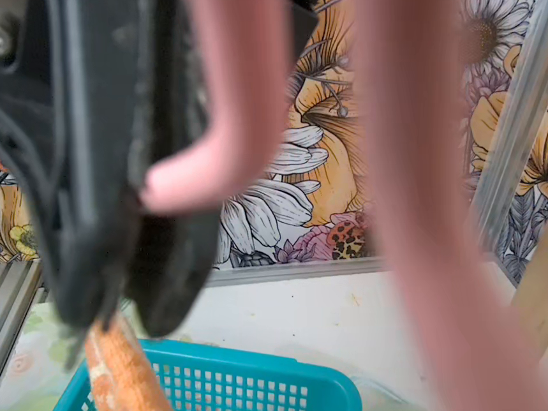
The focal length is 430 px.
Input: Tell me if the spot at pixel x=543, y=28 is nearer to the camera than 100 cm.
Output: Yes.
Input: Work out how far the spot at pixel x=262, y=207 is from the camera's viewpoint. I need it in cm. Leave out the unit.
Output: 64.7
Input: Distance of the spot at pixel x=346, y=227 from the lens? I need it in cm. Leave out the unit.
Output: 68.0
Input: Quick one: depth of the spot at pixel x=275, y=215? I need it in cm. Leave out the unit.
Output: 65.7
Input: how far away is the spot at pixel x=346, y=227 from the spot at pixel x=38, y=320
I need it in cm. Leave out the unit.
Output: 45.4
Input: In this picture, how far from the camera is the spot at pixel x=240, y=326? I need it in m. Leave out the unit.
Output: 0.573
